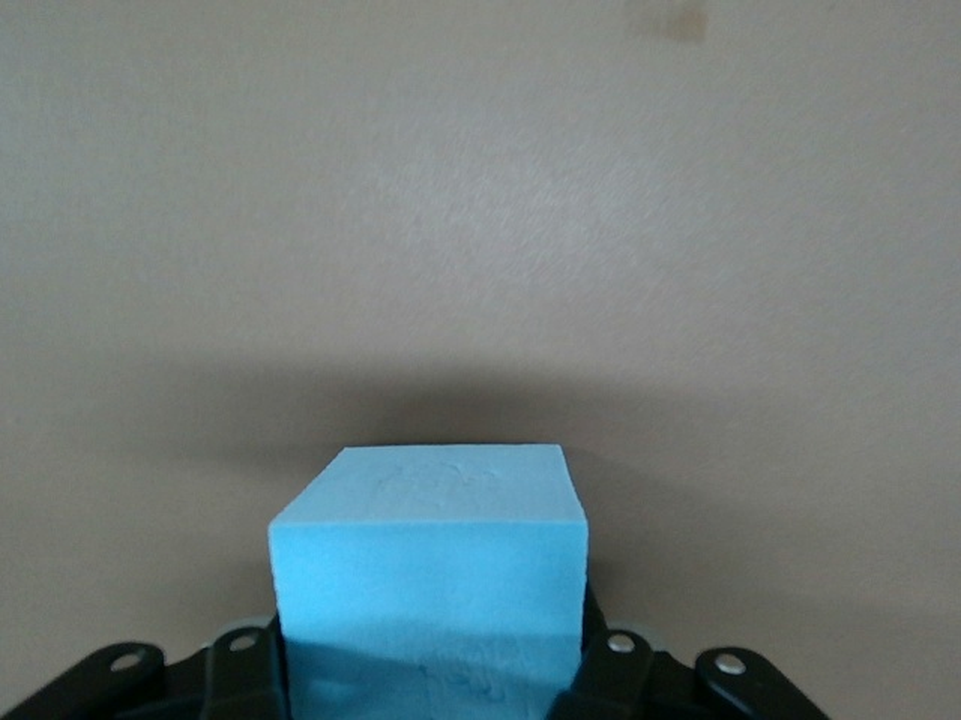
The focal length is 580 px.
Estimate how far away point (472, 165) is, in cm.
15.0
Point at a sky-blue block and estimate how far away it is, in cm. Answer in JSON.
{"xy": [428, 563], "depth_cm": 11.1}
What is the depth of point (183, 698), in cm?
10.4
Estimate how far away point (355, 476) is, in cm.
13.5
